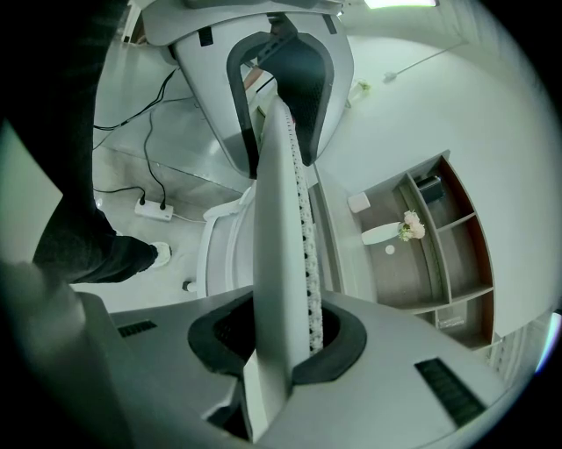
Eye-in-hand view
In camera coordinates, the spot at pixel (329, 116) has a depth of 7.5 cm.
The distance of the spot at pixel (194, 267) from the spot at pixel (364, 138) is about 141.9 cm.
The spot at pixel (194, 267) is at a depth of 65.1 cm.
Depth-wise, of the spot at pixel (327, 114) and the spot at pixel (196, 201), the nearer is the spot at pixel (327, 114).
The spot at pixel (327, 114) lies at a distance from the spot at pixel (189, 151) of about 77.7 cm.
